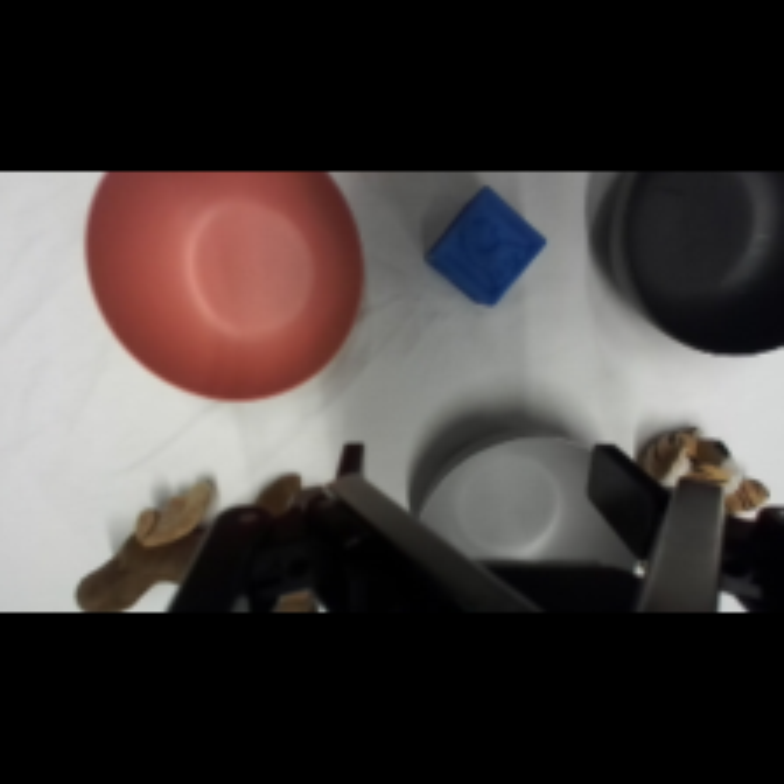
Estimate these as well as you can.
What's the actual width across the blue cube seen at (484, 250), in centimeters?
approximately 5.9cm
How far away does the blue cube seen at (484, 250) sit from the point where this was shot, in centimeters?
approximately 28.0cm
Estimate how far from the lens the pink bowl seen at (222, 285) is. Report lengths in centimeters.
approximately 32.2cm
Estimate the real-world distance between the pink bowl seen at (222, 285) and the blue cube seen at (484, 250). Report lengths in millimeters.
approximately 196mm
